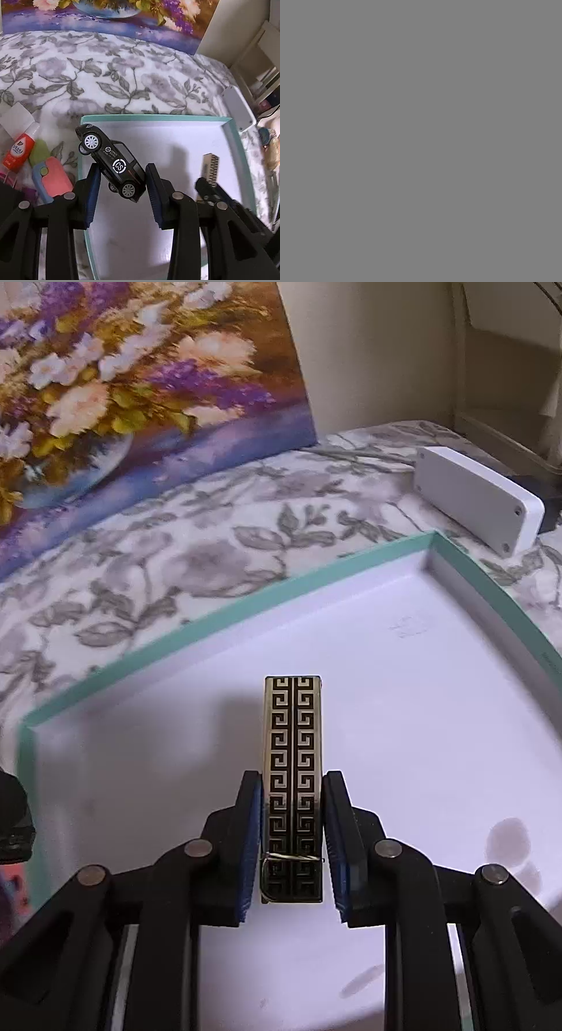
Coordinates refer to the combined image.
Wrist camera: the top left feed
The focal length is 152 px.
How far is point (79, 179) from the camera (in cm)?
15.2
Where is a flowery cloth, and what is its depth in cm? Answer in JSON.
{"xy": [97, 75], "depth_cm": 25.9}
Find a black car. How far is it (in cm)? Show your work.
Pixel: (112, 161)
Edge pixels: (100, 170), (127, 148)
Apparent size = √((127 − 100)² + (170 − 148)²) = 35 px
True size ≈ 2.5 cm
Distance = focal length × true size ÷ apparent size = 152 × 2.5 ÷ 35 = 10.9 cm
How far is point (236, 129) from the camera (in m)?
0.241
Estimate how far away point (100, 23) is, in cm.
31.5
